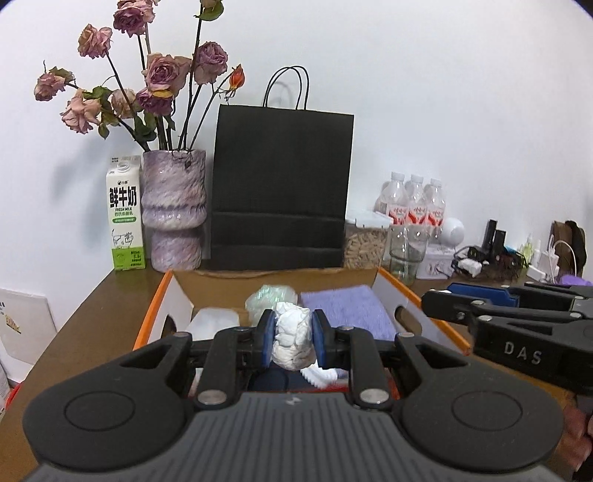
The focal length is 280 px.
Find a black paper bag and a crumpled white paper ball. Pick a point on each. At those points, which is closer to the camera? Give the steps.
Black paper bag: pixel (280, 185), depth: about 49.8 cm
Crumpled white paper ball: pixel (293, 334), depth: about 13.4 cm
Compare the depths: 13.4 < 49.8
Closer to the camera: crumpled white paper ball
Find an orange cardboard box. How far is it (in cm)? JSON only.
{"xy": [156, 312], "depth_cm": 27.2}
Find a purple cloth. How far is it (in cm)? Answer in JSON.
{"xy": [345, 308], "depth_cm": 33.2}
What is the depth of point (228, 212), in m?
0.498
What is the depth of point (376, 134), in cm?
59.9
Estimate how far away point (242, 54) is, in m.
0.493
